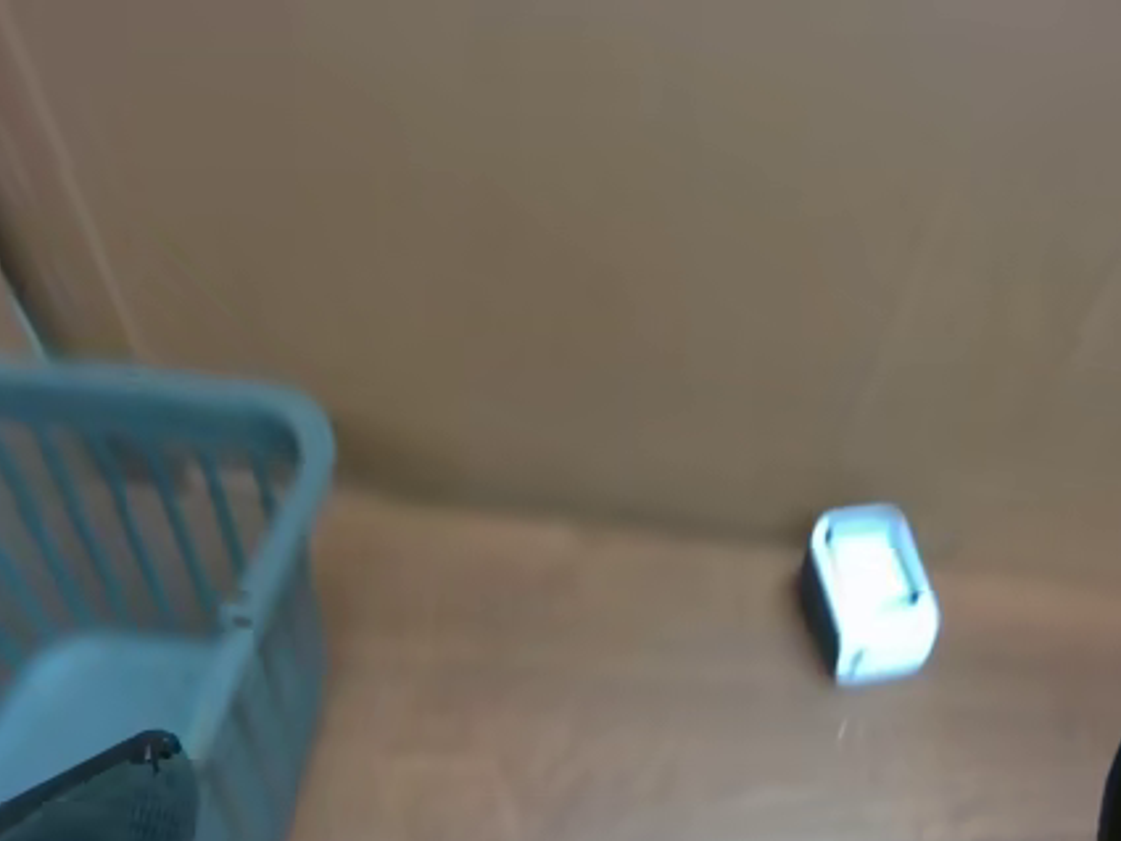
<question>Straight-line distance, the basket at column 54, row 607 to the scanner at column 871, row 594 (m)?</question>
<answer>0.658 m</answer>
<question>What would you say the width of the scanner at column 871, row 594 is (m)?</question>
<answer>0.118 m</answer>
